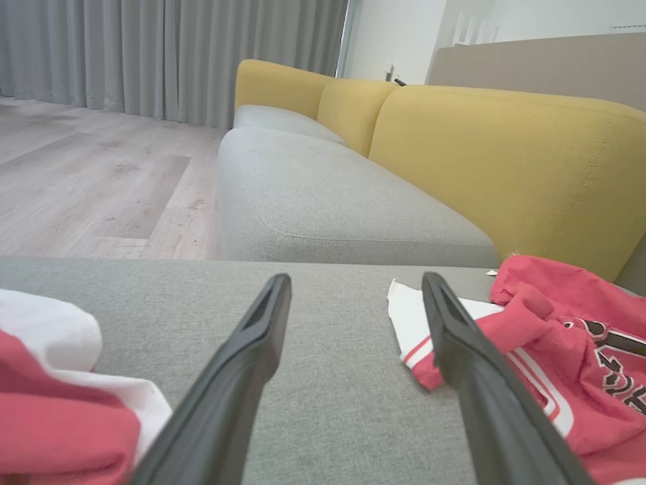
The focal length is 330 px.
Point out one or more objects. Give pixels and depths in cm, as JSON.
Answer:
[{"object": "garment", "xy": [596, 377], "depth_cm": 20.9}]

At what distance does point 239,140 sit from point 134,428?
3.725 feet

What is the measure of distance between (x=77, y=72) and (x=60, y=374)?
3.726m

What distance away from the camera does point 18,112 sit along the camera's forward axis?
241.5 centimetres

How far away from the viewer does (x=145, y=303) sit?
0.265m

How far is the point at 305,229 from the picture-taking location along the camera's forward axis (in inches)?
22.26

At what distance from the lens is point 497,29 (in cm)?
160.3

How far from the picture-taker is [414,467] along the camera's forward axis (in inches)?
6.52

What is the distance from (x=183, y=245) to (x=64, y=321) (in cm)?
100.8

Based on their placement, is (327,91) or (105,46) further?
(105,46)

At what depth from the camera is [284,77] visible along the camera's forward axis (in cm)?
257.1

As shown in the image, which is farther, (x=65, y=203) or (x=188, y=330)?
(x=65, y=203)

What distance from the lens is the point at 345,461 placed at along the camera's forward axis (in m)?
0.165

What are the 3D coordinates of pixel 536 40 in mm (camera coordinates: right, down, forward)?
(737, -703, 1075)

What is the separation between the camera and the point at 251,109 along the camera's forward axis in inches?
88.29

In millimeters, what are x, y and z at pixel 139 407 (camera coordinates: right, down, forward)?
(-88, 79, 160)

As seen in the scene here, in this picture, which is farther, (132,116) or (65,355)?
(132,116)

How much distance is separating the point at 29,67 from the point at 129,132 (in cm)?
126.1
